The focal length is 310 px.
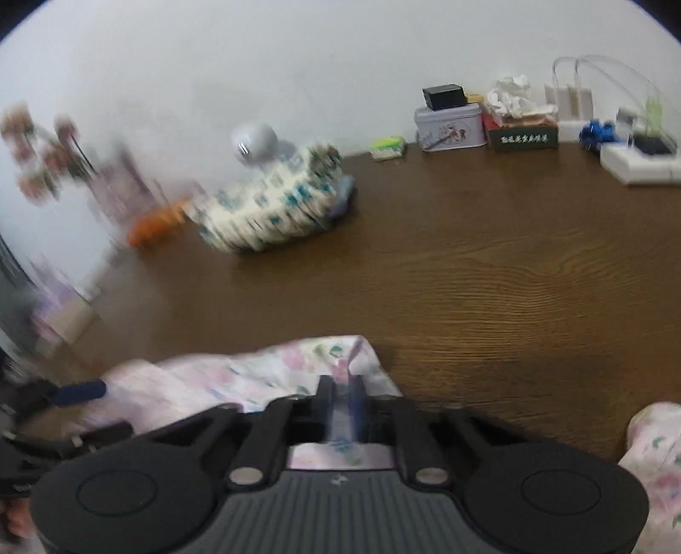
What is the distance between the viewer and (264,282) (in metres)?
0.32

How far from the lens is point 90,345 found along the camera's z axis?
1.325 feet

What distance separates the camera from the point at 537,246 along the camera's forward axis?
222 millimetres

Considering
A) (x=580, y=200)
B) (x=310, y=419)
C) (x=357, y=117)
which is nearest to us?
(x=310, y=419)

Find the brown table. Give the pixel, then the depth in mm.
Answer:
(490, 277), 218 mm

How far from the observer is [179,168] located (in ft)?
2.23

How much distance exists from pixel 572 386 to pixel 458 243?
0.16 meters

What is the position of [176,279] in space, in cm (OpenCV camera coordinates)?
(-23.9, -4.2, 42.3)

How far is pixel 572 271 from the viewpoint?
0.626 ft

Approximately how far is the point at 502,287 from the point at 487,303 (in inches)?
0.76

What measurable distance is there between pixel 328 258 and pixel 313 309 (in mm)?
70

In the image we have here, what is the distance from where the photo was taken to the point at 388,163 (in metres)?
0.45

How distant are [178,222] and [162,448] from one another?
2.349 feet

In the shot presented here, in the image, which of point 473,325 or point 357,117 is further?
point 357,117

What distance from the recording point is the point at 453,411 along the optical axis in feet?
0.27

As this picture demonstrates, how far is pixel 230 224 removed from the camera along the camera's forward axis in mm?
335

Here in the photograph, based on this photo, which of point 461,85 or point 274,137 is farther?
point 274,137

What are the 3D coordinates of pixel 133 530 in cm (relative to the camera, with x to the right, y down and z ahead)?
(-3.5, 3.8, 3.6)
